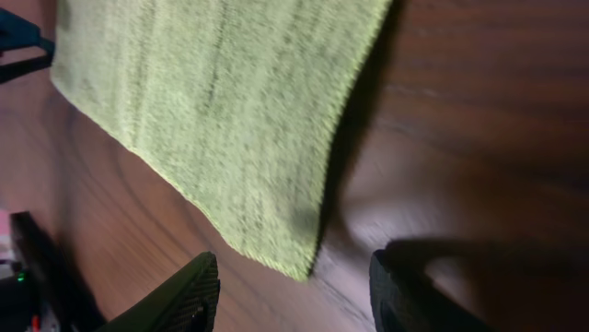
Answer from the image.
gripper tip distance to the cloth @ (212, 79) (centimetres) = 9.3
